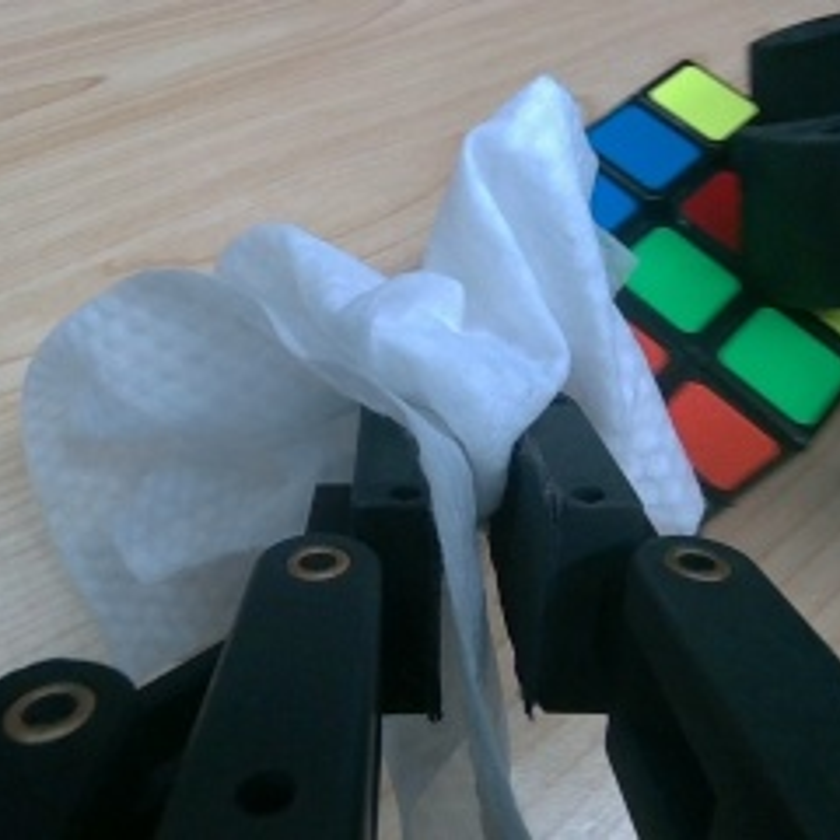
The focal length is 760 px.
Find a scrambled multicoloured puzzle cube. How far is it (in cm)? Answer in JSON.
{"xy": [761, 362], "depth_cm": 10.7}
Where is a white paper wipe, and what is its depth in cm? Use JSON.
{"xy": [204, 376], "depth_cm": 9.5}
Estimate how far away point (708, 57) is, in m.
0.232
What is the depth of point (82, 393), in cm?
9.9
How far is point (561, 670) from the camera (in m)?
0.074
